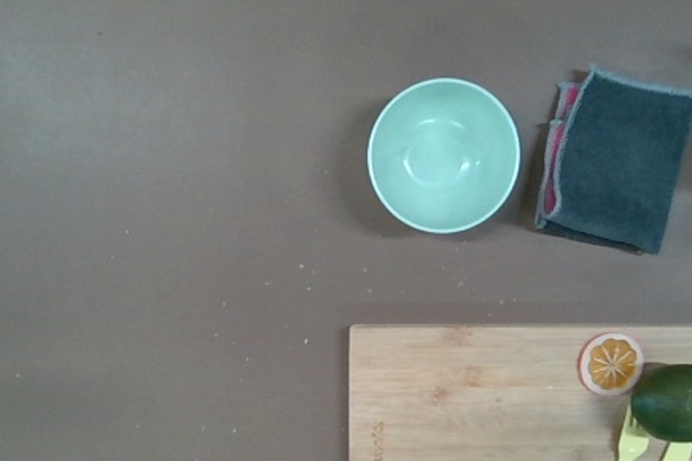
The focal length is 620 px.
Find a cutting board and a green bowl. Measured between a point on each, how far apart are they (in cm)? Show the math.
Cutting board: pixel (462, 412), depth ~ 55.8 cm
Green bowl: pixel (444, 147), depth ~ 52.2 cm
Gap in the image plane ~ 23.4 cm
Depth gap = 55.8 - 52.2 = 3.6 cm
Total distance = sqrt(gap in the image plane**2 + depth gap**2) = sqrt(23.4**2 + 3.6**2) = 23.7 cm
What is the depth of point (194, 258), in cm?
55.2
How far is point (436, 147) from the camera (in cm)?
52.2
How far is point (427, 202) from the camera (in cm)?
52.3
